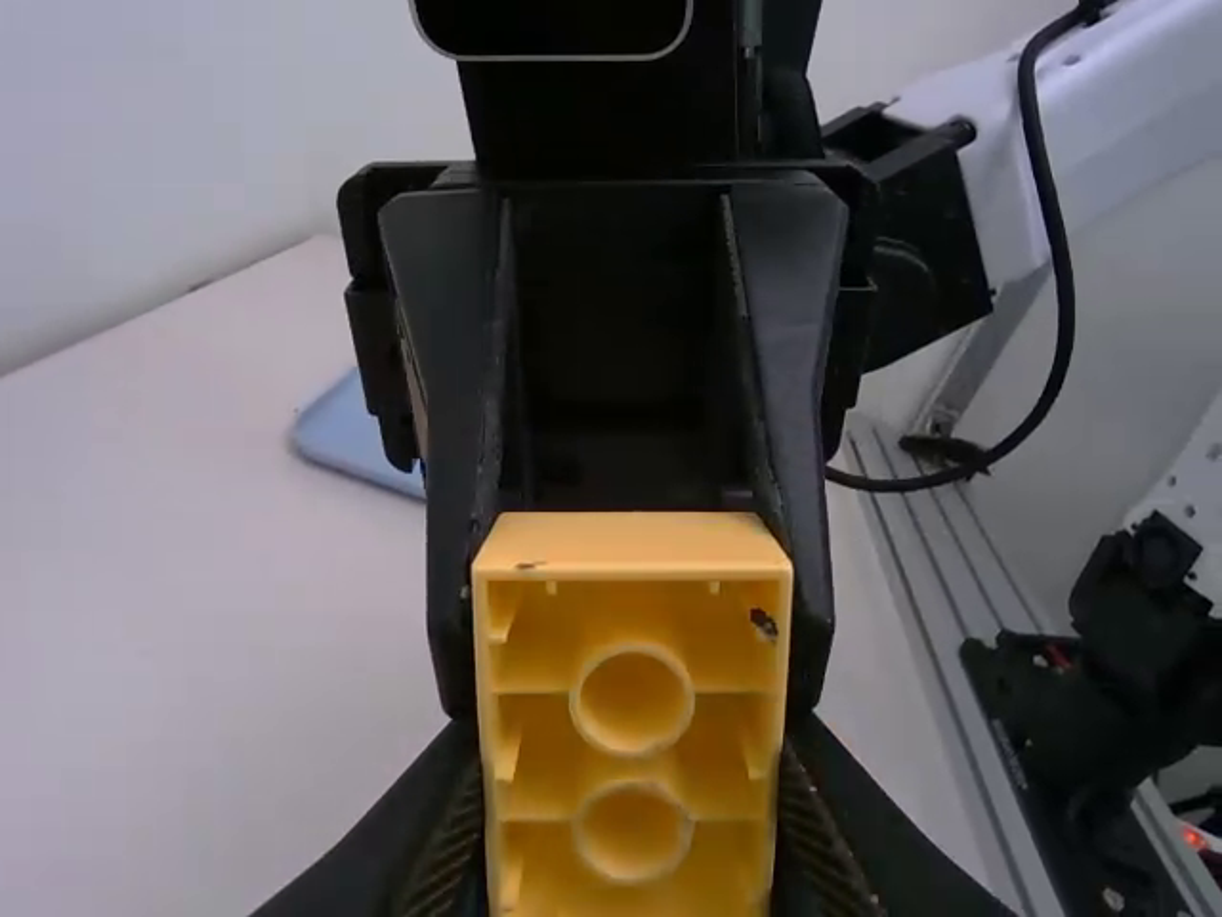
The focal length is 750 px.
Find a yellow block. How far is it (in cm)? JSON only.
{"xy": [634, 629], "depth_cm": 7.6}
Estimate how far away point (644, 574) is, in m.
0.073
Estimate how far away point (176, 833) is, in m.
0.293
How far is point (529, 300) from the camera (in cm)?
13.5
